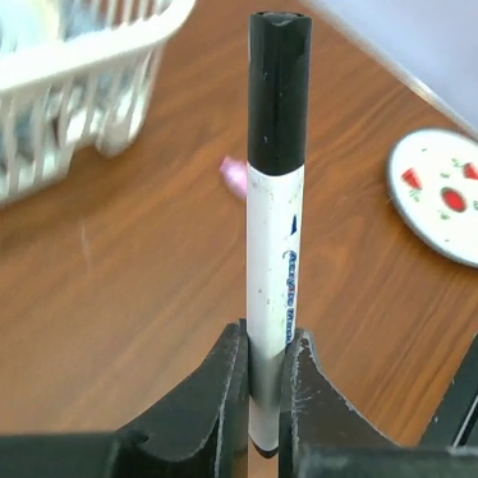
Operator: How far does the black cap near 279,35 lie from the point of view of this shot? [mm] A rough figure will do.
Robot: 91 millimetres
Operator: Before I pick it up, is the black cap near 279,35 wider than 28 millimetres? Write 1 for yes and 0 for no.
Robot: 0
Operator: Roughly how long would you say the black cap near 279,35 is? [mm] A rough figure will do.
Robot: 30 millimetres
